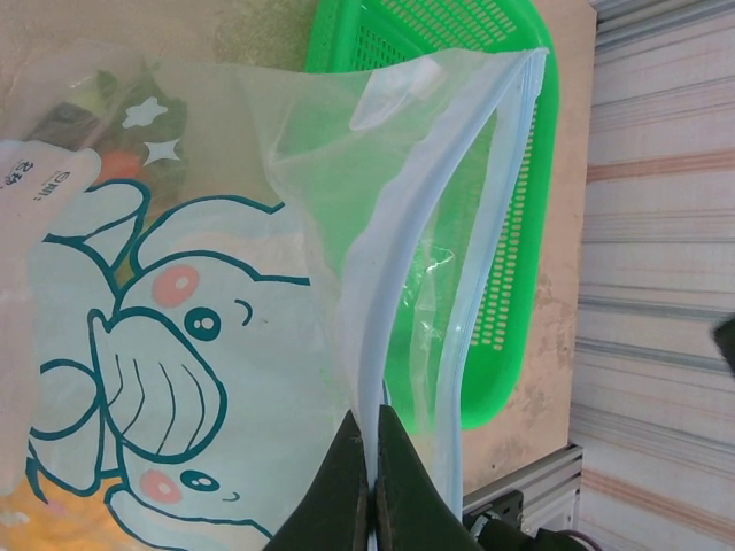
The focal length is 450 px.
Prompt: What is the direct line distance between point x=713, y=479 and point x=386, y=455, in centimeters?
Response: 79.6 centimeters

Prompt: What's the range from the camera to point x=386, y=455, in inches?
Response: 2.8 inches

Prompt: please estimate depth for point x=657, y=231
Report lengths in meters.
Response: 0.697 meters

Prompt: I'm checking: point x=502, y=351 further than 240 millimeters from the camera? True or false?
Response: True

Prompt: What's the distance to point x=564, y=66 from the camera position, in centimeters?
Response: 65.5 centimeters

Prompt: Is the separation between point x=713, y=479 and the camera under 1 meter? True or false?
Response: True

